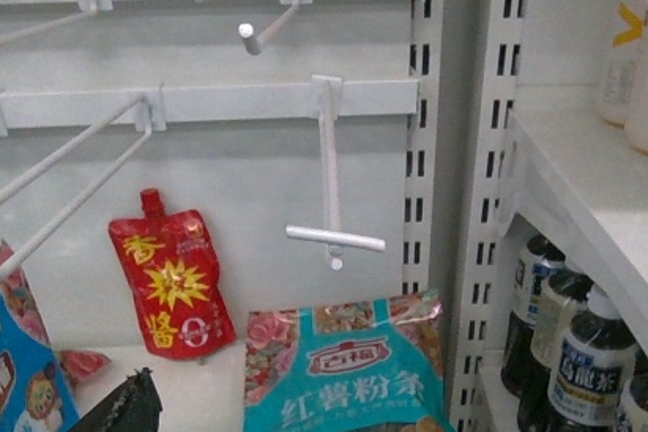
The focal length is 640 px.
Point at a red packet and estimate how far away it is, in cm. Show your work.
Position in the image: (164, 249)
Opposite edges: (131, 287), (217, 259)
Apparent size = sqrt((217 - 131)^2 + (287 - 259)^2) = 90 px
Real size: about 8.7 cm
Depth = focal length * real size / apparent size = 640 * 8.7 / 90 = 61.9 cm
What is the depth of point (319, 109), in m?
0.532
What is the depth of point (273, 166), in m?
0.584
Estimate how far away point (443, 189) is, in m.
0.642
